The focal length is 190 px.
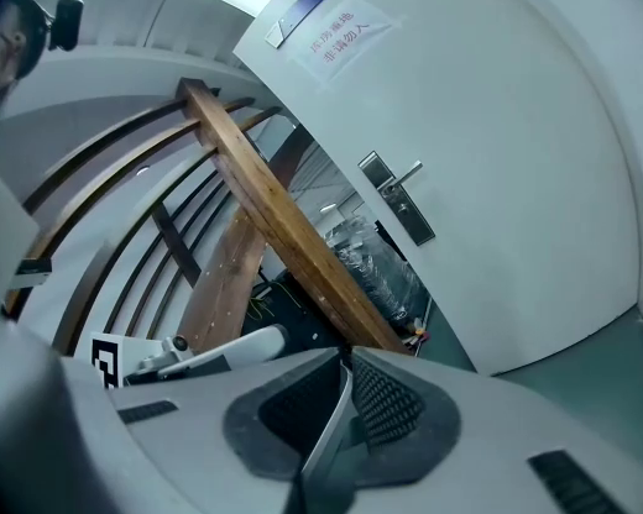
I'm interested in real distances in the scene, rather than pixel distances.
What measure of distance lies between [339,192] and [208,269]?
519.7cm

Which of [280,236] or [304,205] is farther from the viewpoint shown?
[304,205]

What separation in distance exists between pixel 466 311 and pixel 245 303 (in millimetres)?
835

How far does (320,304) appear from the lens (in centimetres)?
84.7

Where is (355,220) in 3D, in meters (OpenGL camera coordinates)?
(0.269, 0.293, -1.455)

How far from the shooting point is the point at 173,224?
5.753 ft

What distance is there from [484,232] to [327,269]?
0.60 metres

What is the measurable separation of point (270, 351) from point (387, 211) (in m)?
0.56

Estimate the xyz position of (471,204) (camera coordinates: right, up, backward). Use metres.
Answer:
(0.443, 0.160, -0.442)

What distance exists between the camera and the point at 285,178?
1191 mm

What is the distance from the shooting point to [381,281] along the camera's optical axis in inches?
50.06

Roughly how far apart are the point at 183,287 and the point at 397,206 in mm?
1973

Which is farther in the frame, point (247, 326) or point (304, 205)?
point (304, 205)

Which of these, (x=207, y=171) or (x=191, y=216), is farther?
(x=207, y=171)

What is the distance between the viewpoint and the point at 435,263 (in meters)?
0.57

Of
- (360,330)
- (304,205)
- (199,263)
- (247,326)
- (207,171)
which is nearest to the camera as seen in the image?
(360,330)

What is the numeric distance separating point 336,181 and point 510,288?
5.06 metres

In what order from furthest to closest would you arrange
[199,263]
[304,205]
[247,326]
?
1. [304,205]
2. [199,263]
3. [247,326]

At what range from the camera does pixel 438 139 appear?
0.42 meters

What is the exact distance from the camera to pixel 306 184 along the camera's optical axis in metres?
4.17

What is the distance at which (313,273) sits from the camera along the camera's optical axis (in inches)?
31.15

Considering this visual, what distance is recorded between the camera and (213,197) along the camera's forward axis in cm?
228.1

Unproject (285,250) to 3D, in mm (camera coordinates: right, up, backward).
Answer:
(-160, 30, -818)
